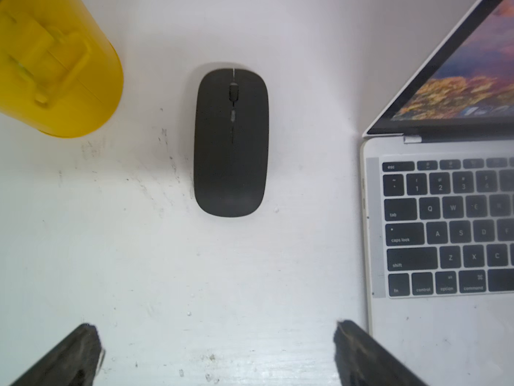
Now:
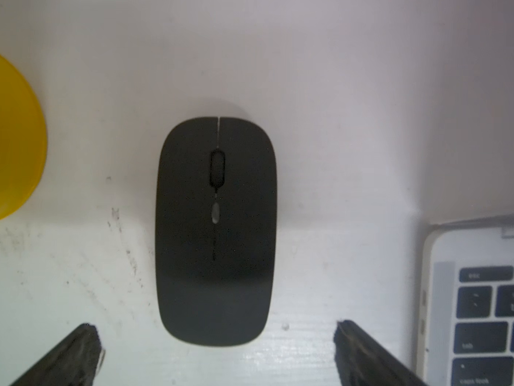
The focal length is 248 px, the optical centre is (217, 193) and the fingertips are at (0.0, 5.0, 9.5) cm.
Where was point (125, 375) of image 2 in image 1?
[164, 250]
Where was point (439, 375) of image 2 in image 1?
[378, 235]
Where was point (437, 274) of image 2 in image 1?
[368, 166]
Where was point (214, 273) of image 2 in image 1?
[232, 156]
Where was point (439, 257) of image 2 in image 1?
[368, 154]
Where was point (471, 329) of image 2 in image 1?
[394, 203]
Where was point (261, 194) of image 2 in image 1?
[260, 109]
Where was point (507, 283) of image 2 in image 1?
[412, 172]
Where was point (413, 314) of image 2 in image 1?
[358, 199]
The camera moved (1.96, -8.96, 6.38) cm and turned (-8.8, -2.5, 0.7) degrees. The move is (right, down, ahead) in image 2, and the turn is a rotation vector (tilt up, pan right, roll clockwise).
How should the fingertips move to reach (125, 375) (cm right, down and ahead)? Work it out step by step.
Same point in image 1: (164, 250)
Lens distortion: small
With the camera's turn undone = (164, 250) rotated by (8.8, 2.5, -0.7) degrees = (177, 211)
Disparity in y = 211 - 375 = -164 px
Pixels from centre = 211 - 193 = 18 px
Depth = (focal length * move down - pixels from centre * move ahead) / disparity = (248 * (-8.96) - 18 * 6.38) / (-164) = (-2222.08 - 114.84) / (-164) = -2336.92 / (-164) = 14.2 cm
Right of the camera: about -5.3 cm
Down from the camera: about 9.8 cm
From the fingertips = (right, down, depth) - fingertips = (-5.3, 9.8, 14.2) - (0.0, 5.0, 9.5) = (-5.3, 4.8, 4.7) cm
Is that point where the fingertips would close? no
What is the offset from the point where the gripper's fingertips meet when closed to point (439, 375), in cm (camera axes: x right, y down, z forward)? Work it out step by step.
Same point in image 1: (378, 235)
Lens distortion: small
With the camera's turn undone = (378, 235) rotated by (8.8, 2.5, -0.7) degrees = (392, 195)
Disparity in y = 195 - 375 = -180 px
Pixels from centre = 195 - 193 = 2 px
Depth = (focal length * move down - pixels from centre * move ahead) / disparity = (248 * (-8.96) - 2 * 6.38) / (-180) = (-2222.08 - 12.76) / (-180) = -2234.84 / (-180) = 12.4 cm
Right of the camera: about 11.2 cm
Down from the camera: about 8.6 cm
From the fingertips = (right, down, depth) - fingertips = (11.2, 8.6, 12.4) - (0.0, 5.0, 9.5) = (11.2, 3.6, 2.9) cm
Is that point where the fingertips would close? no
